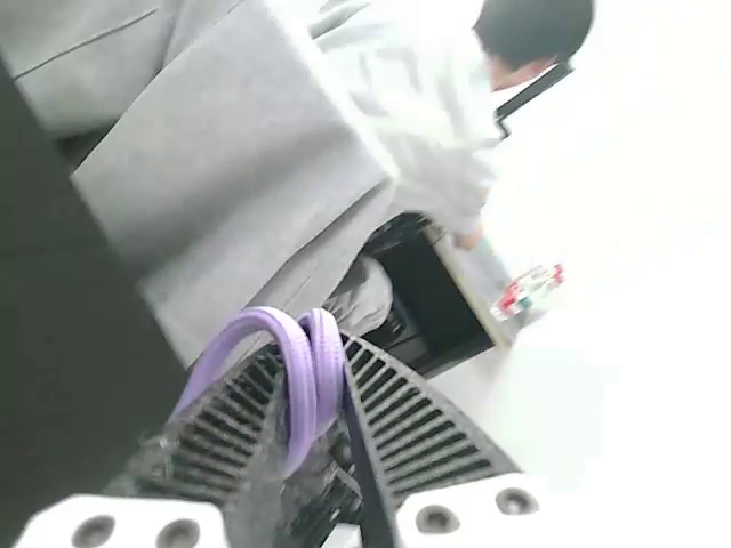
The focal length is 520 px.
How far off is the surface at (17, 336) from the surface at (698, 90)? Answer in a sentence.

The distance is about 1.951 metres.

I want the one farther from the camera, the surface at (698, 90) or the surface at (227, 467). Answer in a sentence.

The surface at (698, 90), it's more distant.

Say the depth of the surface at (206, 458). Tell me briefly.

Looks like 0.090 metres.

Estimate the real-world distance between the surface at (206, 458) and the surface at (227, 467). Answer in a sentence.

It comes to 0.004 metres.

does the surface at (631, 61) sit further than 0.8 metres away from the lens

Yes

